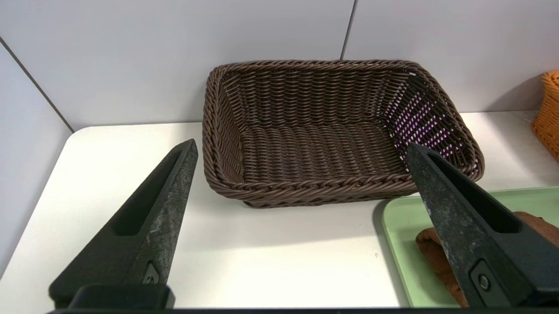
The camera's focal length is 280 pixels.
<question>How far off is the spot at pixel (454, 205) from whoever took this picture? Measure in centimeters.</question>
<answer>8.8</answer>
<question>what is distance of the spot at pixel (51, 167) to the camera
Measure in centimeters.</question>
<answer>38.3</answer>
<question>please estimate depth for the spot at pixel (60, 102)
Measure in centimeters.</question>
<answer>38.9</answer>
<question>Checking: how far is the spot at pixel (473, 78) from my camera right now? Measure in centimeters.</question>
<answer>43.1</answer>
<question>Now find how far the spot at pixel (454, 205) is from the spot at pixel (191, 121). Measure in centimeters.</question>
<answer>41.1</answer>
